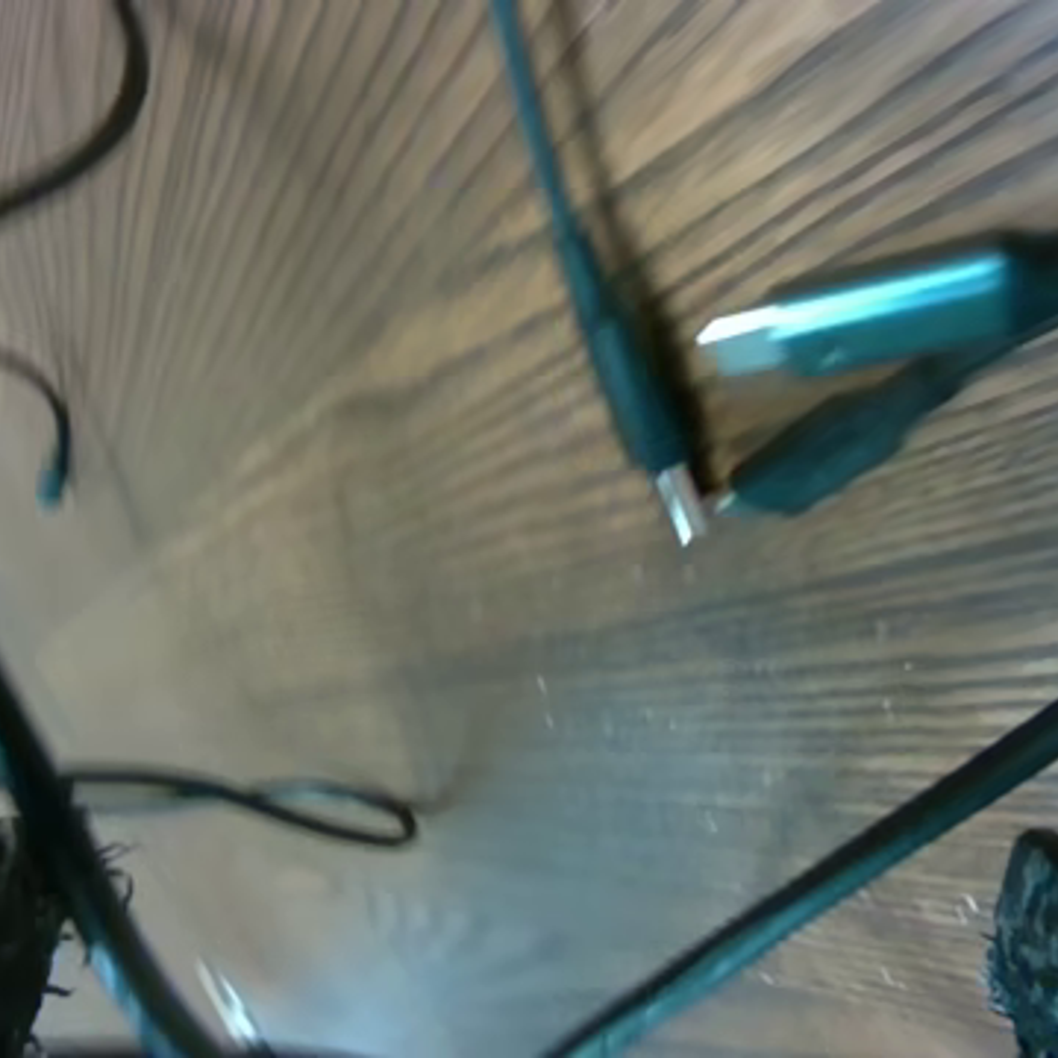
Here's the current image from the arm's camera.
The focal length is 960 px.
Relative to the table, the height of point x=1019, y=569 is 0.0 cm.
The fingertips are 7.1 cm off the table.
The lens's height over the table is 11.1 cm.
